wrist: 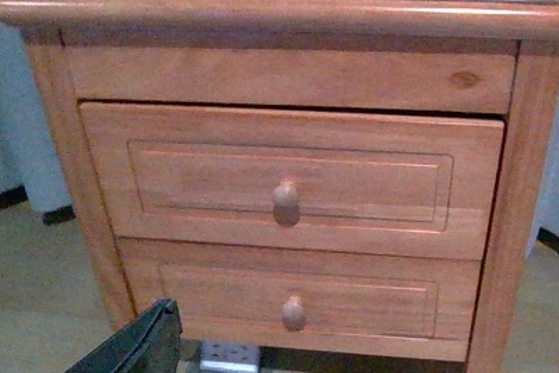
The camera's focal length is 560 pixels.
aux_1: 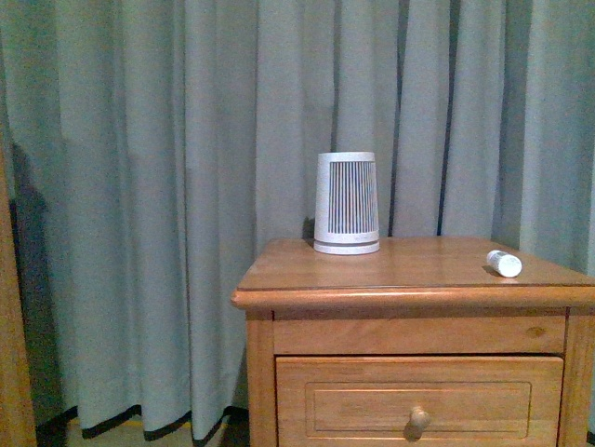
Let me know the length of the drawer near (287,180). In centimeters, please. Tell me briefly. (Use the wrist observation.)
Around 37.0 centimetres long.
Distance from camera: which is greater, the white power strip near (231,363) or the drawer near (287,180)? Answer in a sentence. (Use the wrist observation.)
The white power strip sits farther back.
